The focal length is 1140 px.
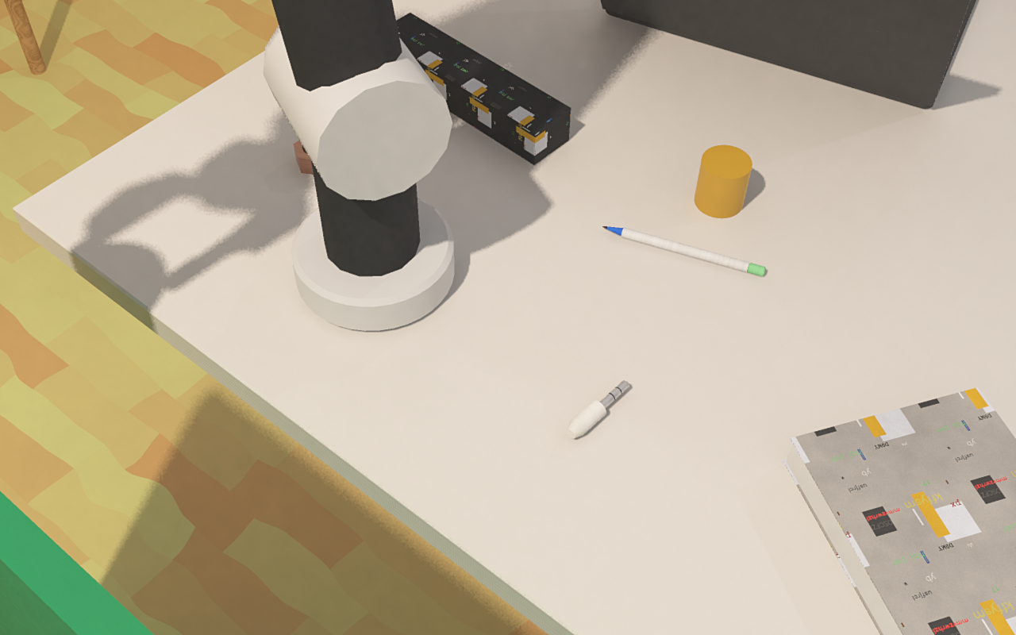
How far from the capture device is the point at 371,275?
0.831 metres

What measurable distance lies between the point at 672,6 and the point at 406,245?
1.259ft

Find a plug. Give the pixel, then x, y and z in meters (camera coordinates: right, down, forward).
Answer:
(594, 412), at (0.059, 0.065, 0.783)

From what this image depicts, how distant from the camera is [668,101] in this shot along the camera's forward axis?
1.022 m

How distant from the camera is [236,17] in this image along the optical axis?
7.261ft

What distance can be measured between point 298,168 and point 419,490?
33.7 cm

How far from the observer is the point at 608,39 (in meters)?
1.081

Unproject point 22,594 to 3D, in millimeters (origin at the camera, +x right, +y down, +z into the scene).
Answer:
(-222, 127, 520)

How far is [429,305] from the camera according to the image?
2.775ft

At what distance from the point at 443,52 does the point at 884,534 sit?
0.556 meters

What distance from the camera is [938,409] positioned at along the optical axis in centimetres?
77.0

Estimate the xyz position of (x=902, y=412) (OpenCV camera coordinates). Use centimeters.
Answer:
(26.7, 6.4, 76.8)

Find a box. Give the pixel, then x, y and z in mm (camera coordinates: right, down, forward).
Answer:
(487, 93), at (-17, -191, 967)

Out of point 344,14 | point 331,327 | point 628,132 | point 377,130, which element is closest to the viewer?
point 344,14

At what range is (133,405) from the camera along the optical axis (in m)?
1.610

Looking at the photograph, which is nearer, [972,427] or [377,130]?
[377,130]

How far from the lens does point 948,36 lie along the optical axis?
89.0 centimetres

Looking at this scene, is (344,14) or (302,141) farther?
(302,141)

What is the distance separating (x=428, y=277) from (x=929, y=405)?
36.1cm
